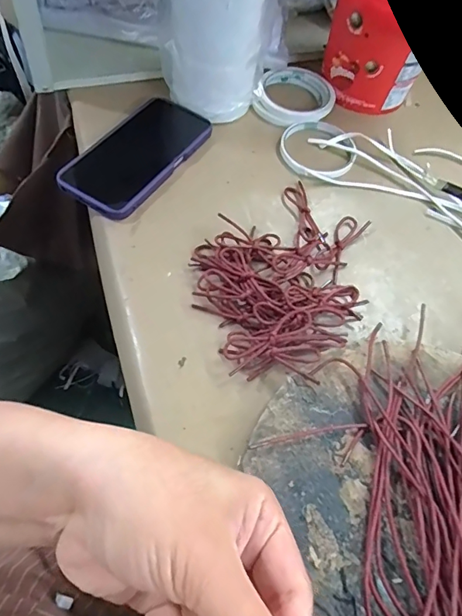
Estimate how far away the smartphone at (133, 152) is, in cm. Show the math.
Edge pixels: (83, 204), (184, 107)
Physical size parallel to the image plane ≈ 14.0 cm
Size in the image = √((184 - 83)² + (204 - 107)²) = 140 px
Focal length ≈ 460 px
Depth = focal length × physical size / size in the image = 460 × 14.0 / 140 = 46.0 cm
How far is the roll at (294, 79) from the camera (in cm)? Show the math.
Edge pixels: (252, 97), (335, 97)
Physical size parallel to the image plane ≈ 9.3 cm
Size in the image = 335 - 252 = 83 px
Depth = focal length × physical size / size in the image = 460 × 9.3 / 83 = 51.5 cm
